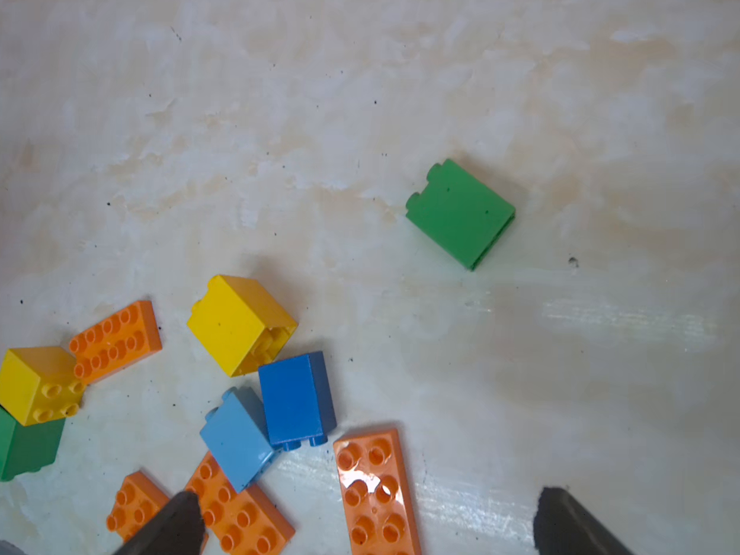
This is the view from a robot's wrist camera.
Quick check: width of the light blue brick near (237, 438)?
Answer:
~0.036 m
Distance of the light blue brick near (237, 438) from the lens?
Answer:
~0.212 m
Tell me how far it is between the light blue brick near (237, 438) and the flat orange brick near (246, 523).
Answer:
~0.043 m
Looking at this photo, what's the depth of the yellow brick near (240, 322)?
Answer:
~0.197 m
